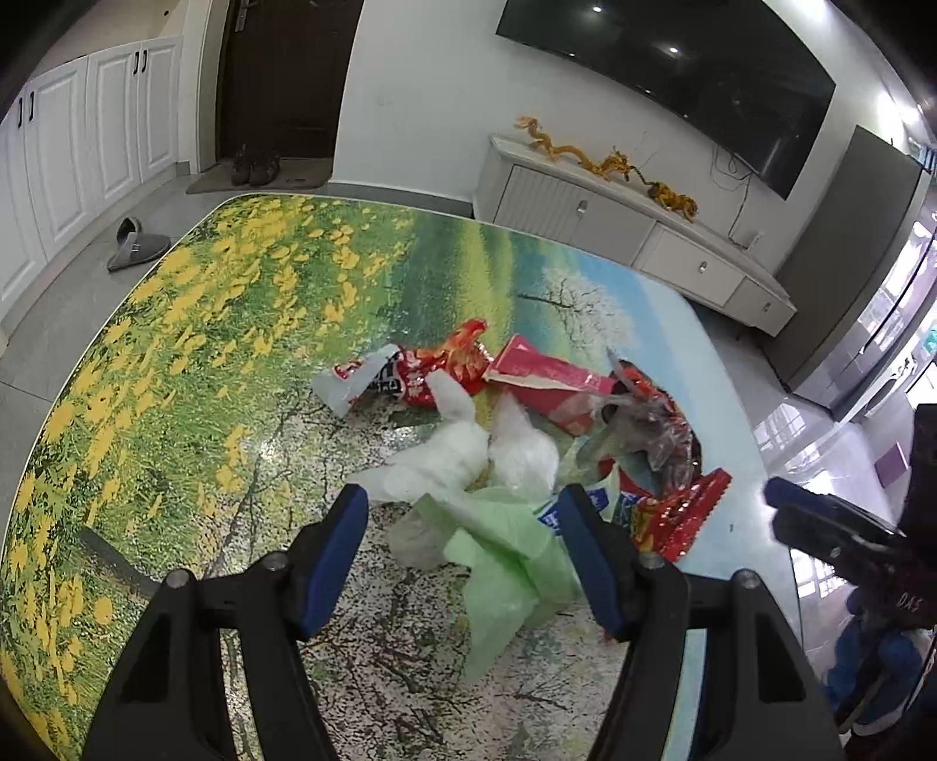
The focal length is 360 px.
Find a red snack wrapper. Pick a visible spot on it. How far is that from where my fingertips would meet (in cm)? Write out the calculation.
Where the fingertips would meet: at (463, 488), depth ≈ 13.1 cm
Red snack wrapper: at (541, 381), depth ≈ 19.6 cm
Ahead = object depth - fingertip depth = 19.6 - 13.1 = 6.5 cm
Right of the fingertips ≈ 4.3 cm
Down from the fingertips ≈ -4.2 cm
Distance = sqrt(ahead^2 + right^2 + down^2) = sqrt(6.5^2 + 4.3^2 + (-4.2)^2) = 8.9 cm
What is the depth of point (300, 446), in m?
0.165
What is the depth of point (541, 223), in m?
1.126
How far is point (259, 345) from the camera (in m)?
0.196
